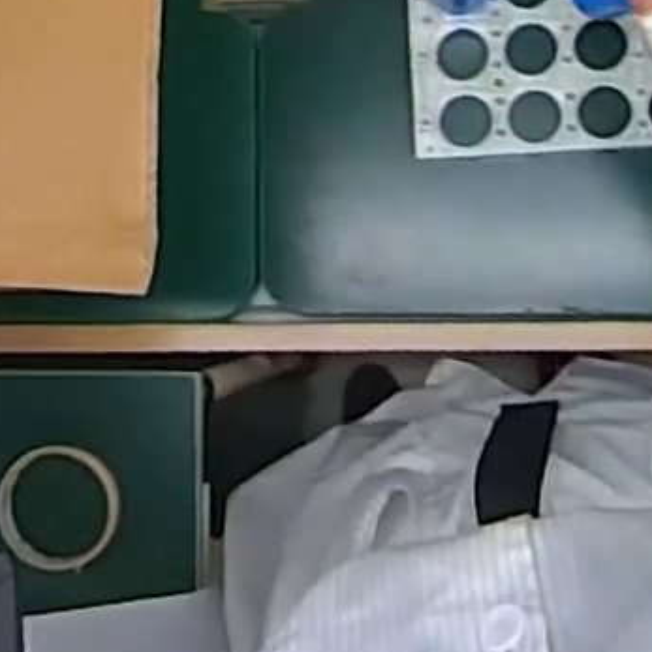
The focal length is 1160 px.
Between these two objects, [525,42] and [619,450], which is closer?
[619,450]

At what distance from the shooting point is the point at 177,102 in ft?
2.622

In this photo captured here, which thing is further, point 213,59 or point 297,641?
point 213,59

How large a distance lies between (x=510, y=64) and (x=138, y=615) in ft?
1.485

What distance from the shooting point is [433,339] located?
38.46 inches

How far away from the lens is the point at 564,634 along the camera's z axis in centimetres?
43.8

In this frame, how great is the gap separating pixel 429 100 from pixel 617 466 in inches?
10.72

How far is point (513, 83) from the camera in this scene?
727 millimetres

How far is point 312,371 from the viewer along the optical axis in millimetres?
1471

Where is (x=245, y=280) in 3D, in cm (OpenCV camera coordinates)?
(-5.5, -3.1, 79.0)

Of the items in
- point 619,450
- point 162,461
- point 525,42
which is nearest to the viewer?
point 619,450

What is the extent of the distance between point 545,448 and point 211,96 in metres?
0.351

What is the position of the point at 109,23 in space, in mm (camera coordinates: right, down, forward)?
(-91, -127, 479)

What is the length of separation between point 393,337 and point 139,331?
0.689 feet

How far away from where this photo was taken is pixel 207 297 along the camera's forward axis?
0.808 metres

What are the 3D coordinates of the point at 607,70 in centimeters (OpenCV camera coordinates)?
(17.5, -15.9, 71.9)

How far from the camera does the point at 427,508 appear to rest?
581 mm

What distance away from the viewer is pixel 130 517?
0.824 meters

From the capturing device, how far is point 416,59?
73.1 centimetres

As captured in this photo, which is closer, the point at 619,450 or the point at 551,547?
the point at 551,547

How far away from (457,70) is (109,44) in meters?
0.318

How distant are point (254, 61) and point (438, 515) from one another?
349mm

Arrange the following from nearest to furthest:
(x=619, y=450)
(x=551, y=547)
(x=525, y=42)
(x=551, y=547) < (x=619, y=450) < (x=525, y=42)
